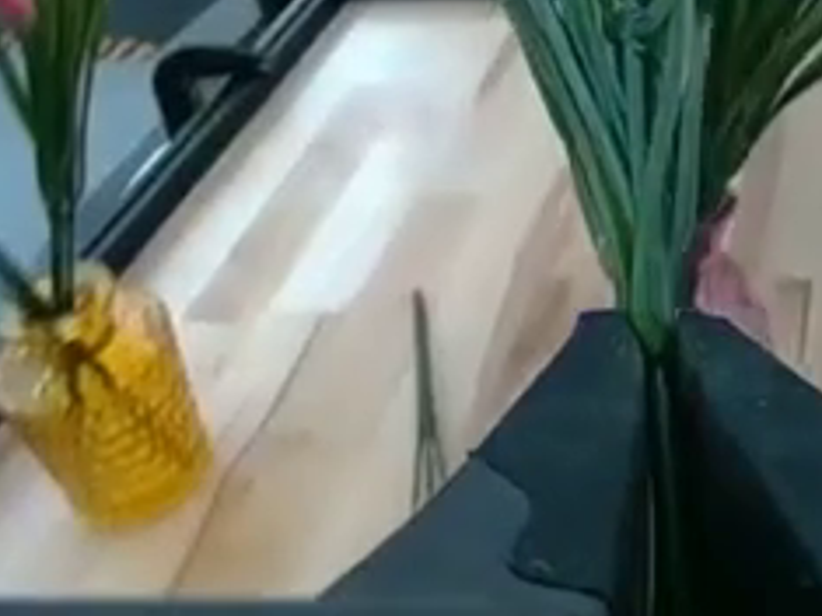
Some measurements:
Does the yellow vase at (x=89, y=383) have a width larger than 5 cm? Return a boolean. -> true
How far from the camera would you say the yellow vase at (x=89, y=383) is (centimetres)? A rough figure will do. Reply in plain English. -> The yellow vase at (x=89, y=383) is at a depth of 44 cm.
